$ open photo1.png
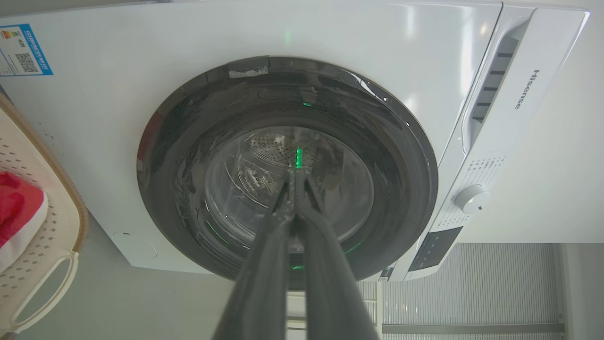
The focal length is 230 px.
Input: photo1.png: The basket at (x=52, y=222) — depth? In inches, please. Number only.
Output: 14.3
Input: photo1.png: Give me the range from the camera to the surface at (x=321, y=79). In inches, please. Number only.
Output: 10.9
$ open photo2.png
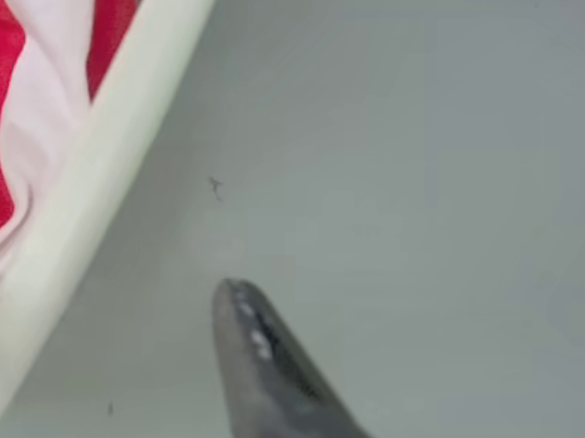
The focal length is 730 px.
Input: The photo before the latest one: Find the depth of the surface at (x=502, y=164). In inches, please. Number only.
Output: 15.5
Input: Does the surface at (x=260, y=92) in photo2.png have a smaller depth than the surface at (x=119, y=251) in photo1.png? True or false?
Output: True
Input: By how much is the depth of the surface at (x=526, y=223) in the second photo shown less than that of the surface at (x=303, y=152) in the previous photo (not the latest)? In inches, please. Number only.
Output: 4.2
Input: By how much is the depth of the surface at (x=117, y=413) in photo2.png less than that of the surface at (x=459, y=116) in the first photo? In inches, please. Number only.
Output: 1.8
